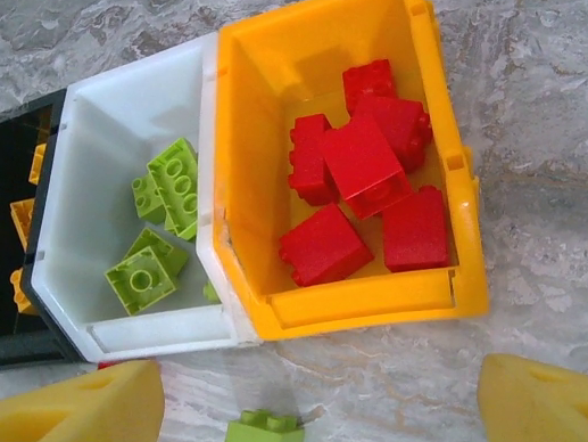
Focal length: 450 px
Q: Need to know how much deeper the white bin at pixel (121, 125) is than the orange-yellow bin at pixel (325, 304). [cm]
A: 11.6 cm
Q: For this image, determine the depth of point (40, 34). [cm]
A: 50.5 cm
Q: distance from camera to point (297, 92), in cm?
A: 30.9 cm
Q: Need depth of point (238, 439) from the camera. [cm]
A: 23.2 cm
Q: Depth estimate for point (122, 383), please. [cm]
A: 8.1 cm
